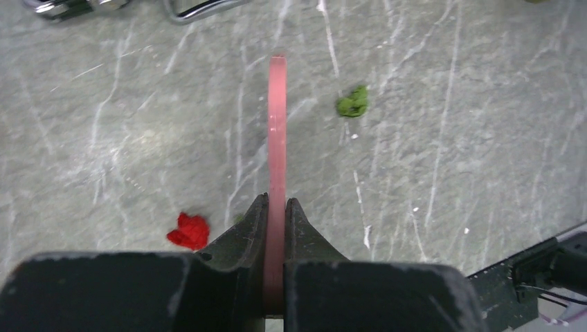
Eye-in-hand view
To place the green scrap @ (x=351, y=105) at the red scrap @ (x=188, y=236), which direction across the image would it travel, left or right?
left
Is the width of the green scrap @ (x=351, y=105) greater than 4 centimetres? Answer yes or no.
no
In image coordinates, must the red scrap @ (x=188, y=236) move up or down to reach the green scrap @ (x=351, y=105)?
up
